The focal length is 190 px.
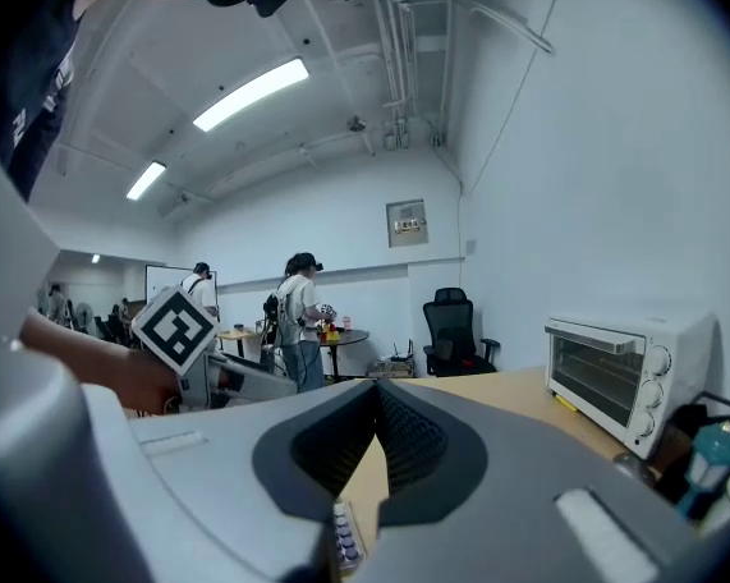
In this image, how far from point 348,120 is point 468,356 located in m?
2.574

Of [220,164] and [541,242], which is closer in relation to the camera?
[541,242]

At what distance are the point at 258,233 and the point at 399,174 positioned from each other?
2079mm

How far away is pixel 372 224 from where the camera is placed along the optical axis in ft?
7.077

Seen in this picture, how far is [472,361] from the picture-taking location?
4.878 ft

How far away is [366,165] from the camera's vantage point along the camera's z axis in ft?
7.134

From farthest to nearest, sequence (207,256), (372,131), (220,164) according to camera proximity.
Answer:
(207,256) > (220,164) > (372,131)

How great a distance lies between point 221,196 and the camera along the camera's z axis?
9.062ft

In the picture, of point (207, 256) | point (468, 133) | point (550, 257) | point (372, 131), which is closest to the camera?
point (550, 257)

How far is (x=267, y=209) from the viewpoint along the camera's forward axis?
99.75 inches

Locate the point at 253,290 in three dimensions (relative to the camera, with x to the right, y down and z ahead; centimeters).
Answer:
(-163.9, -0.7, 266.7)

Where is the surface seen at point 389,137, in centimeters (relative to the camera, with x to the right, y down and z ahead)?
(25.7, -179.3, 188.4)

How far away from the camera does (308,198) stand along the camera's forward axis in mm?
2364

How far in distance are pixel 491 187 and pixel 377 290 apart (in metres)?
1.510

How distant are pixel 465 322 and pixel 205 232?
431.5 cm

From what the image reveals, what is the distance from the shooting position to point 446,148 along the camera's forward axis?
75.44 inches

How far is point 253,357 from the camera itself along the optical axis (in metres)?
2.703

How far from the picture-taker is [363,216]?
7.161 ft

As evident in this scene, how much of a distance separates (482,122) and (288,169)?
247.0 cm

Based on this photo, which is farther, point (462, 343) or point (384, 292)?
point (384, 292)

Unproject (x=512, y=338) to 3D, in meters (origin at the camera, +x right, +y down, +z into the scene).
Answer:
(1.044, 0.339, 1.148)

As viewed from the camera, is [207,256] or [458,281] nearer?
[458,281]

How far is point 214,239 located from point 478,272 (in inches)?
156.75
